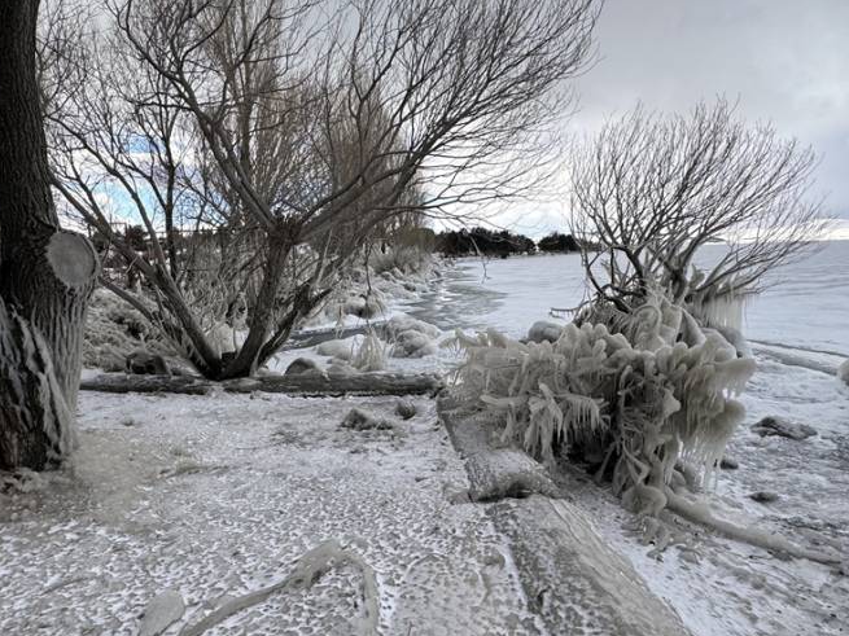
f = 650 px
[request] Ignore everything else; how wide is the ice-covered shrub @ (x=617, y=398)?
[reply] ~7.1 feet
